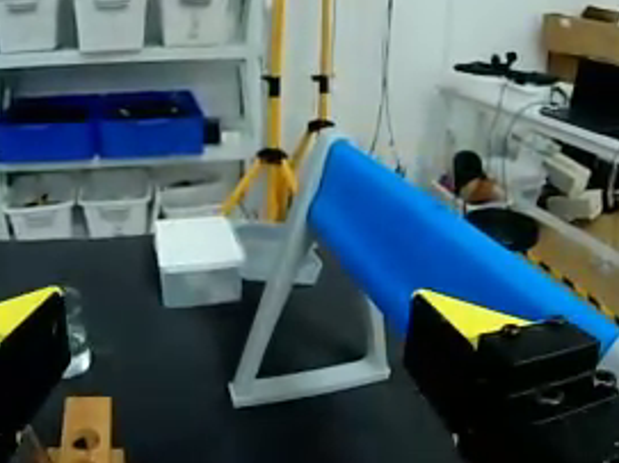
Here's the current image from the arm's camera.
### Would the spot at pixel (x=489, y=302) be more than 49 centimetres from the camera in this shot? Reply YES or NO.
NO

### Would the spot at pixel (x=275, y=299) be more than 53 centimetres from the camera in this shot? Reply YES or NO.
NO

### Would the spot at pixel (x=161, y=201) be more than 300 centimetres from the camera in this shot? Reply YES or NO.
NO

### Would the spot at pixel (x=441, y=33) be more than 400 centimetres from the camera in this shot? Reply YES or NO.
NO

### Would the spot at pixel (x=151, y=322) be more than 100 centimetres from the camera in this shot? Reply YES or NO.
NO

